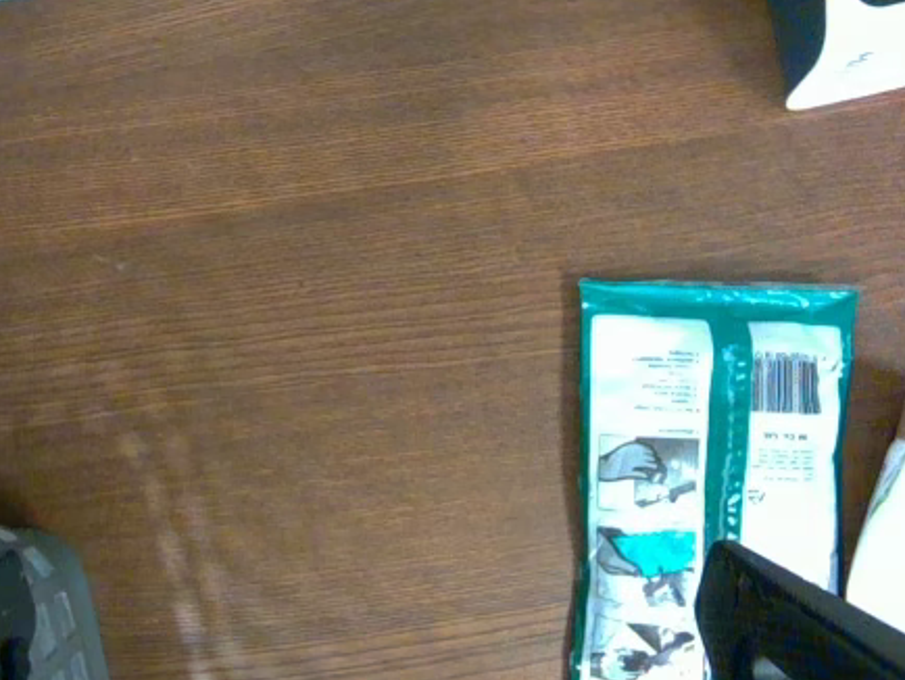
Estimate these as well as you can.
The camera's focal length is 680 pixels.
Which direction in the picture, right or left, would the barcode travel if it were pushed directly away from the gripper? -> right
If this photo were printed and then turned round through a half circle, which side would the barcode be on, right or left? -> left
